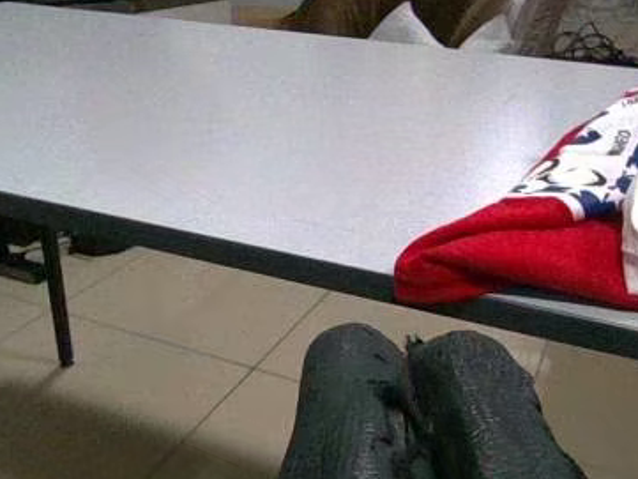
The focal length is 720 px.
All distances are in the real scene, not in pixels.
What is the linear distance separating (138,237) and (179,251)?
0.027 metres

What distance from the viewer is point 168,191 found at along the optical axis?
0.458 metres

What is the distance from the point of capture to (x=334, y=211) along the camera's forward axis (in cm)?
42.8

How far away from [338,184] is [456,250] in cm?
15.3

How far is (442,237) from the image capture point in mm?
346

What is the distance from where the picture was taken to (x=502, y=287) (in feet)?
1.113

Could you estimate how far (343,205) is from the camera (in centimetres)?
43.8

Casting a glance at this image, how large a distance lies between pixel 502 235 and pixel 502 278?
0.022 meters

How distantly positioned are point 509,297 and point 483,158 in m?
0.206

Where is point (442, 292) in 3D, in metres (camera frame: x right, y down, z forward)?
(0.058, 0.025, 0.334)

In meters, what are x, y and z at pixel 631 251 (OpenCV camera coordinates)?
(0.142, 0.006, 0.320)

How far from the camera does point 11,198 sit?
0.453 meters

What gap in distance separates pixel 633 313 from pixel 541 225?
0.204 feet

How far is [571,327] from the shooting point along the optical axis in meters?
0.324

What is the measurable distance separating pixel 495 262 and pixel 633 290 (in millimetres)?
63

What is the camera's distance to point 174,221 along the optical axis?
413mm

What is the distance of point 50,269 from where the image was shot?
1.311 m

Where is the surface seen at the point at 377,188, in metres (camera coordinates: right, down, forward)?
(0.038, -0.032, 0.464)

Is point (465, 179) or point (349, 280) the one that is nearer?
point (349, 280)
